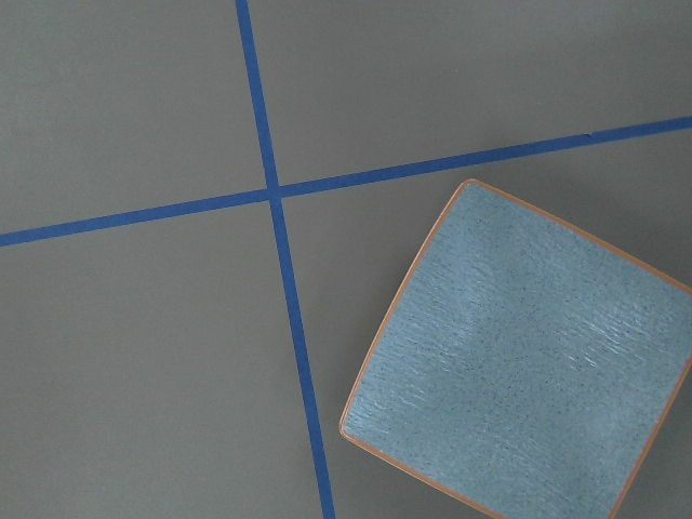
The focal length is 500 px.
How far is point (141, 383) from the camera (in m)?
0.422
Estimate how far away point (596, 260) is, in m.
0.366
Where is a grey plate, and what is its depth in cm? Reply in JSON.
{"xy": [519, 357], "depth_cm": 37.1}
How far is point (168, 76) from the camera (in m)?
0.424
